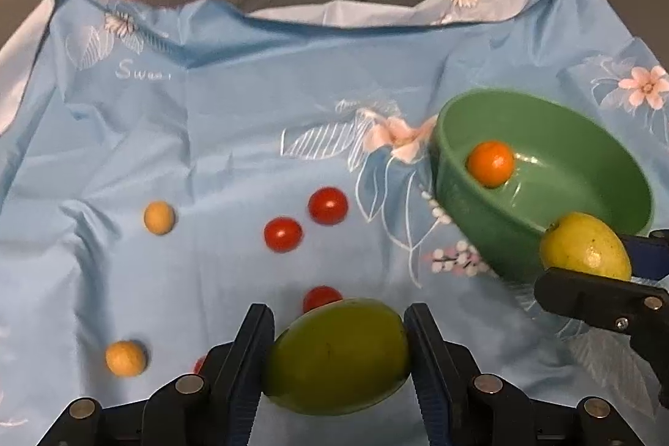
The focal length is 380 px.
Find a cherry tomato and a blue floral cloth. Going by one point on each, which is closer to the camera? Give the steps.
Cherry tomato: at (329, 204), depth ≈ 29.8 cm
Blue floral cloth: at (111, 104), depth ≈ 41.3 cm
Depths: 29.8 < 41.3
Closer to the camera: cherry tomato
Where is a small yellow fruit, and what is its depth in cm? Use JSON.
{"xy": [580, 242], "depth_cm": 12.1}
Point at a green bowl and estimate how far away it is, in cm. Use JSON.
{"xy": [570, 165], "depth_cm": 35.0}
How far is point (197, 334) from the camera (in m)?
0.235
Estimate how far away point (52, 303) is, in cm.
21.2
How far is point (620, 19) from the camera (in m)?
0.552
